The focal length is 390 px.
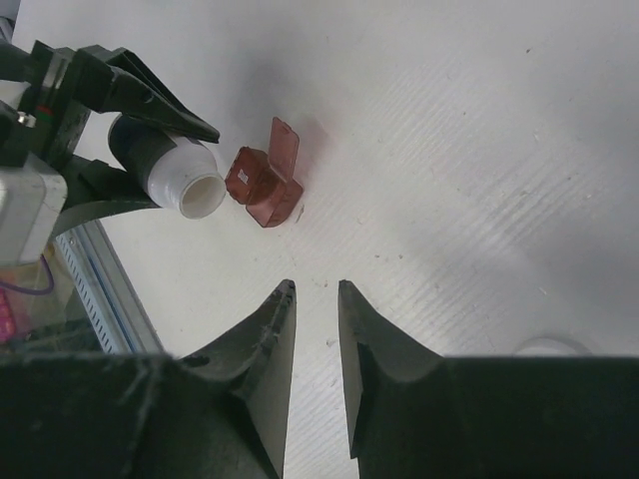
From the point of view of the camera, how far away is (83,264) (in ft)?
1.71

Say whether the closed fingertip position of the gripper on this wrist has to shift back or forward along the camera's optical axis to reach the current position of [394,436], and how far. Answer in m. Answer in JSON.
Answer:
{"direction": "back", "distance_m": 0.092}

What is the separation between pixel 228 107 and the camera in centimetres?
33.4

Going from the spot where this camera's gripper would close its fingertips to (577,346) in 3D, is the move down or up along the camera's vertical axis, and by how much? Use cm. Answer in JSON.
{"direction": "down", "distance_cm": 3.5}

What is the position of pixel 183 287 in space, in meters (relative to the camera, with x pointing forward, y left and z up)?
(0.386, 0.137, -0.045)

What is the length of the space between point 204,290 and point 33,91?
0.23 m

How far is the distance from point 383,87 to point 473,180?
85 millimetres

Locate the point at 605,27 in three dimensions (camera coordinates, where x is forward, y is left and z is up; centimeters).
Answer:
(18.2, -13.4, 10.2)

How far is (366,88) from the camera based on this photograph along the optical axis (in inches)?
10.10

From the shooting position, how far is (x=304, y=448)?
12.04 inches

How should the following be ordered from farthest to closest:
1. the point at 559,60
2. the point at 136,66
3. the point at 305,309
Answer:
1. the point at 305,309
2. the point at 136,66
3. the point at 559,60

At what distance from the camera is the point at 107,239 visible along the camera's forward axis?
0.47m

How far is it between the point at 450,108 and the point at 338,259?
0.12 metres

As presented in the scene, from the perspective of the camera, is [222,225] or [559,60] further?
[222,225]

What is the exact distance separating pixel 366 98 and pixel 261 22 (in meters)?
0.12

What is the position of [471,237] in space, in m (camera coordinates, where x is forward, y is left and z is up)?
(0.223, -0.087, 0.003)

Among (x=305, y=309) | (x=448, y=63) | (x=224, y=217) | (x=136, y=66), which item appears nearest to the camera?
(x=448, y=63)

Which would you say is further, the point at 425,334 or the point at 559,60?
the point at 425,334

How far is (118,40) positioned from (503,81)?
0.42 metres

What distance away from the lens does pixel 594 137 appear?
187 mm

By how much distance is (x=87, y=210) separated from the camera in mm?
224

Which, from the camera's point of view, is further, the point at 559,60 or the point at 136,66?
the point at 136,66

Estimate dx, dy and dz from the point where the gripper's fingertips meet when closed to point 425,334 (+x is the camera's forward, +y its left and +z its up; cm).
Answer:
(9.3, -6.7, -4.0)

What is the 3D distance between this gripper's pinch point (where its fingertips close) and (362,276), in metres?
0.12

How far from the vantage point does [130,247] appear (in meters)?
0.44

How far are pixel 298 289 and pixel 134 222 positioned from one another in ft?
0.79

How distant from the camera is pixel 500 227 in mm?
214
